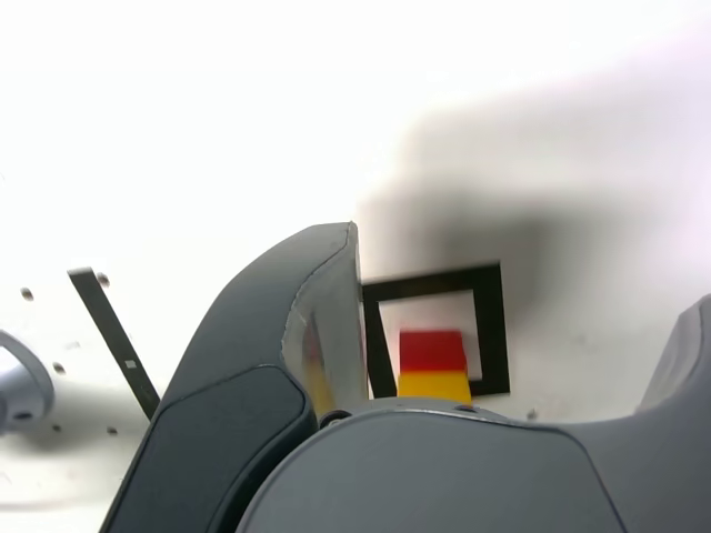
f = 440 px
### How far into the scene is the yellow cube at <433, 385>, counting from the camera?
Around 25.2 centimetres

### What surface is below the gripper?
A white surface with small holes

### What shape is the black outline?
A square

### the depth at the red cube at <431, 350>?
Around 27.6 centimetres

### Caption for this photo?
A grey robot gripper hovers over red and yellow blocks by a black outline on a white surface.

